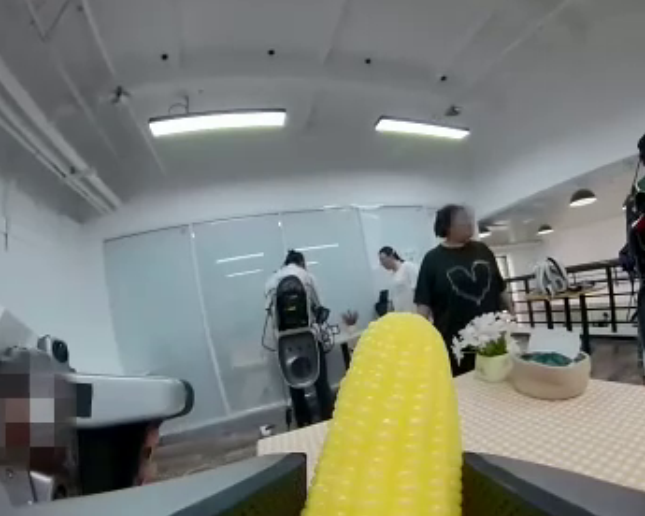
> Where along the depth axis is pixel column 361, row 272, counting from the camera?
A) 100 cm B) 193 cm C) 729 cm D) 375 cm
D
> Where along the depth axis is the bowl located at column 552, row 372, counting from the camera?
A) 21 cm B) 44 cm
B
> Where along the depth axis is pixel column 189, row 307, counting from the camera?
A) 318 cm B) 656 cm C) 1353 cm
A
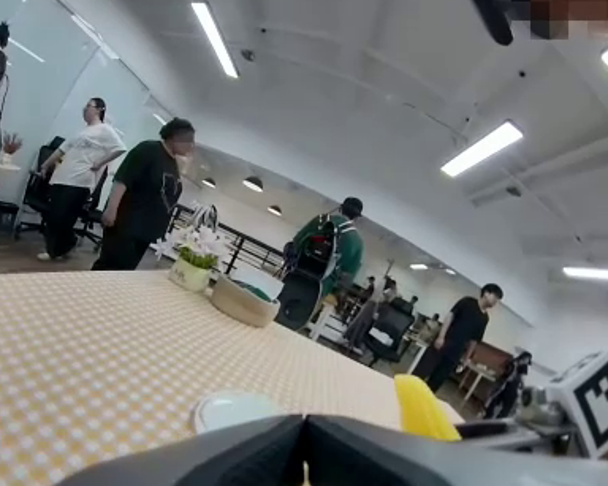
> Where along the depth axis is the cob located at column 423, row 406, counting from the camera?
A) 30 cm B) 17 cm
B
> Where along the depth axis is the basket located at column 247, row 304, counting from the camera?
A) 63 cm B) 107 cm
A
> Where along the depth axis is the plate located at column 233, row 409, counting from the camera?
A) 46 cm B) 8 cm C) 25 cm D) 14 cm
C
